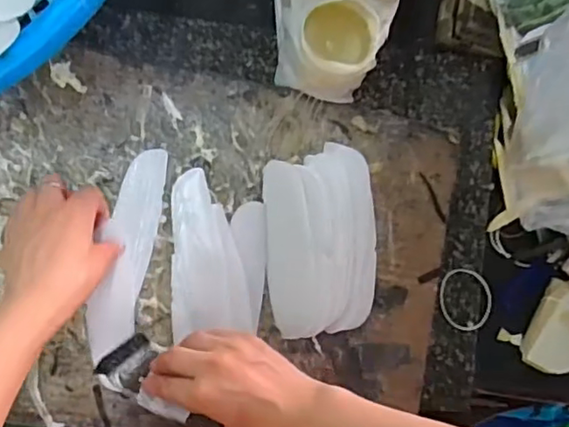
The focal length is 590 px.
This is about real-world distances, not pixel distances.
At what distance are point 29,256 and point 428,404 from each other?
0.396 meters

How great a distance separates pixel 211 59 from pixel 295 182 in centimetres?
13.8

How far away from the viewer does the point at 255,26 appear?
560mm

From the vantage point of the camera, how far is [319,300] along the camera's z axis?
538 mm

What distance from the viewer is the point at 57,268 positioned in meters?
0.396

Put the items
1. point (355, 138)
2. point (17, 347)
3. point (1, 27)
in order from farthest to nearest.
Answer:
point (355, 138), point (1, 27), point (17, 347)

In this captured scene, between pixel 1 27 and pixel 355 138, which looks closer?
pixel 1 27

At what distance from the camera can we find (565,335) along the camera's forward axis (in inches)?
24.05

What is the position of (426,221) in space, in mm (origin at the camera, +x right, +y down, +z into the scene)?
(132, 9, 583)

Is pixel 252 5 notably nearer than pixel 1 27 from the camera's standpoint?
No

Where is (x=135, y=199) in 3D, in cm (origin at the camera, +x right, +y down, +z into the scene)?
(-13.1, -1.2, 50.2)

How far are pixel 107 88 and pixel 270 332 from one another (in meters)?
0.265

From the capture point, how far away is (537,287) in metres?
0.636

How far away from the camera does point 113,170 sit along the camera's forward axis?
50.6cm

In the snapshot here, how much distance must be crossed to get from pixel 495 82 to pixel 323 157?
19.3cm

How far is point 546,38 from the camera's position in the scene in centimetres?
52.8

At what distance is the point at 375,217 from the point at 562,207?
16.7 centimetres

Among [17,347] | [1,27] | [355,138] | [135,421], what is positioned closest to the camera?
[17,347]

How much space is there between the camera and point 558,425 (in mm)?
928

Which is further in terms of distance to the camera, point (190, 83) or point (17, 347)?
point (190, 83)

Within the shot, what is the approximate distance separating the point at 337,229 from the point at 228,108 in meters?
0.148

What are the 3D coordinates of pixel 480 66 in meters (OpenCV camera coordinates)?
(0.186, -0.141, 0.611)

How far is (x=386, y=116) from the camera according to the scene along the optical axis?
0.576m
